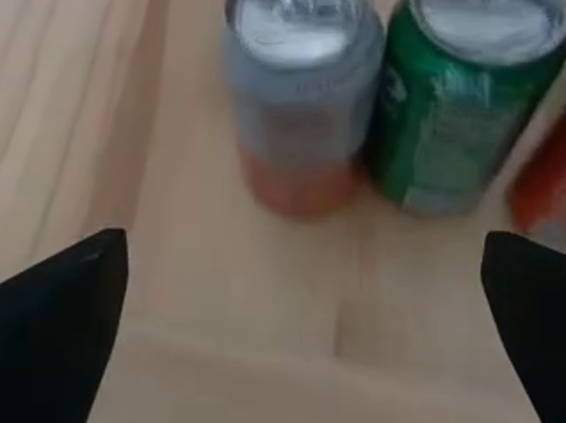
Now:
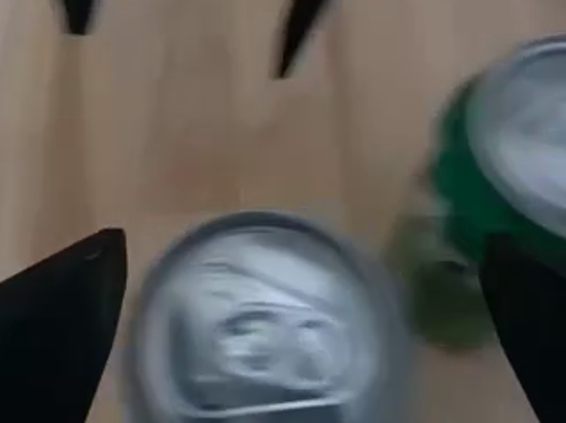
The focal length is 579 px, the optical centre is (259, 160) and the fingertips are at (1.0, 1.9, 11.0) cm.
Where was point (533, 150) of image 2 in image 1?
[443, 13]
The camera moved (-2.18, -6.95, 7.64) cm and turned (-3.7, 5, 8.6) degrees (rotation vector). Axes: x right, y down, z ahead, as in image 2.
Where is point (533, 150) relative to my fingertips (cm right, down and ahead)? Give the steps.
Same point in image 1: (443, 13)
Lens distortion: small
With the camera's turn undone = (443, 13) rotated by (3.7, -5, -8.6) degrees = (365, -46)
Shift in y = -46 - 150 = -196 px
Pixels from centre = -46 - 160 = -206 px
Depth = (focal length * move down - pixels from centre * move ahead) / shift = (579 * (-6.95) - (-206) * 7.64) / (-196) = (-4024.05 - (-1573.84)) / (-196) = -2450.21 / (-196) = 12.5 cm
Right of the camera = (x - centre x) * depth / focal length = (533 - 259) * 12.5 / 579 = 5.9 cm
Down from the camera = (y - centre y) * depth / focal length = (150 - 160) * 12.5 / 579 = -0.2 cm
From the fingertips = (right, down, depth) - fingertips = (5.9, -0.2, 12.5) - (1.0, 1.9, 11.0) = (4.9, -2.1, 1.5) cm
Between the fingers? no
